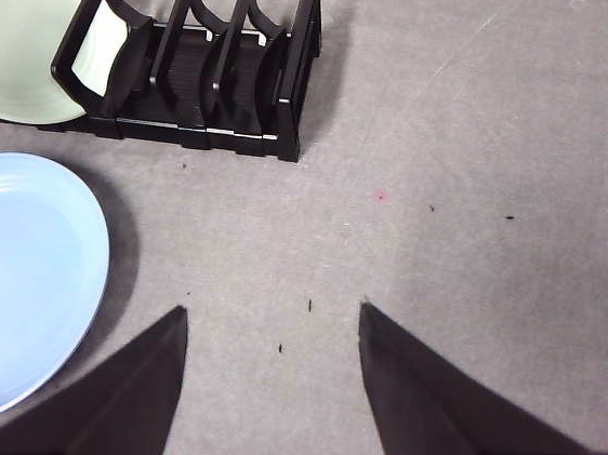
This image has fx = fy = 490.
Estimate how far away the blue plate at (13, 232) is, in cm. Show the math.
True size ≈ 18.3 cm
Edges: (12, 154), (12, 404)
Apparent size = 404 - 154 = 250 px
Depth = focal length * true size / apparent size = 490 * 18.3 / 250 = 35.9 cm
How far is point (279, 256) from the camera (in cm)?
35.6
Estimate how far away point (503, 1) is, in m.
0.430
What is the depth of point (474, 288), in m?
0.332
